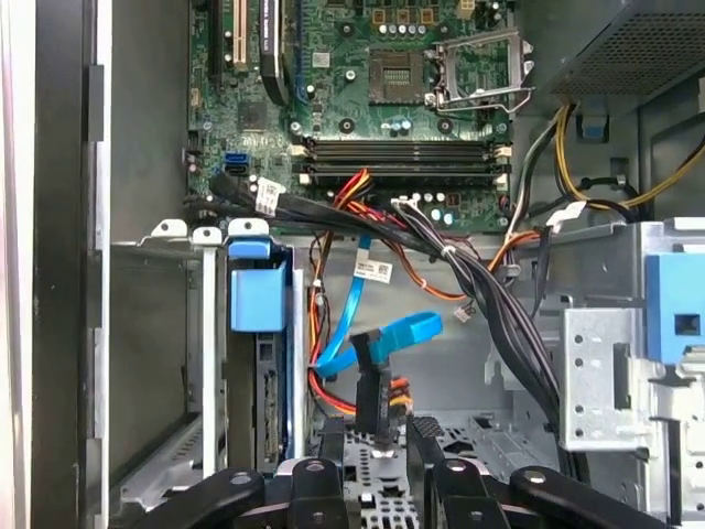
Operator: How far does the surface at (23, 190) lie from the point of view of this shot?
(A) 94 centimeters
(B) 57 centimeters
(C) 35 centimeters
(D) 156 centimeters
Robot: C
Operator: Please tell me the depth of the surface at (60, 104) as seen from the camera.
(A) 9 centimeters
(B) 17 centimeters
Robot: B
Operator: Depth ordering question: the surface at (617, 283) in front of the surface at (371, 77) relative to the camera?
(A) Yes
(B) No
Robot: A
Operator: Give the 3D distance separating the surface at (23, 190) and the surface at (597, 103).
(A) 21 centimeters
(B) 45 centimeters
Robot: B
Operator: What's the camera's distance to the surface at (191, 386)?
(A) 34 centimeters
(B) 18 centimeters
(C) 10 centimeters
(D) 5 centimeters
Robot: A
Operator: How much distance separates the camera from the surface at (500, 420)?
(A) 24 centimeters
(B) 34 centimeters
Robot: B
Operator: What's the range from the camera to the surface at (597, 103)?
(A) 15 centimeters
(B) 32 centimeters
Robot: B
